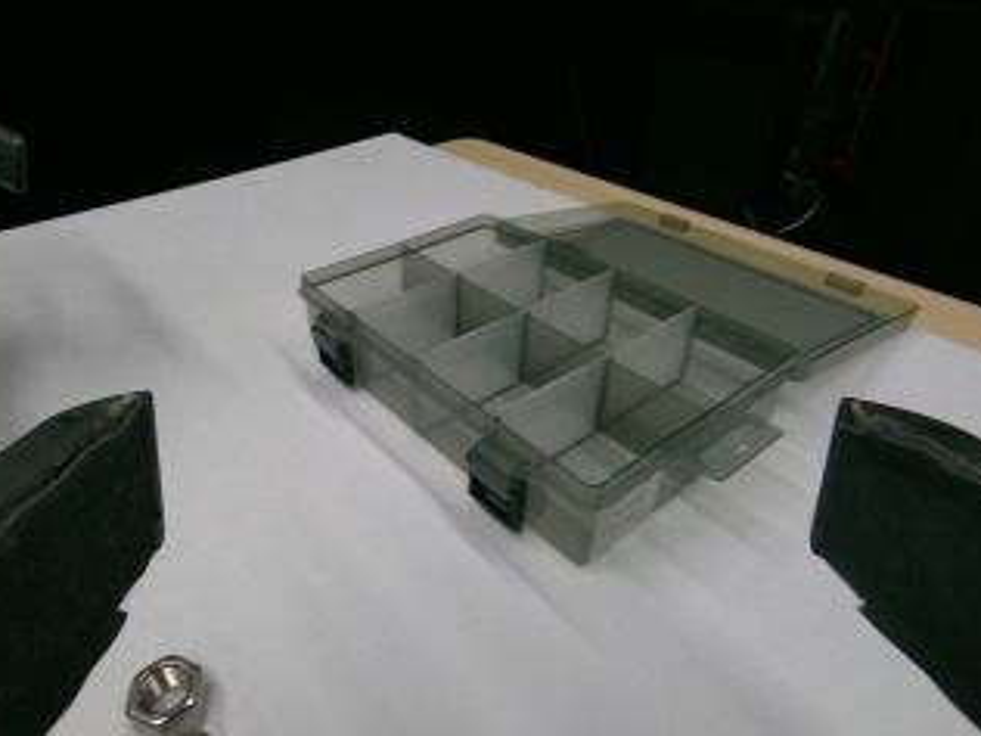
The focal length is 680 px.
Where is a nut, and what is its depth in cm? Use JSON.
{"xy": [169, 684], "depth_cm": 20.5}
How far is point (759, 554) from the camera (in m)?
0.241
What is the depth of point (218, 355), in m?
0.365
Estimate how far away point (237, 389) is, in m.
0.338
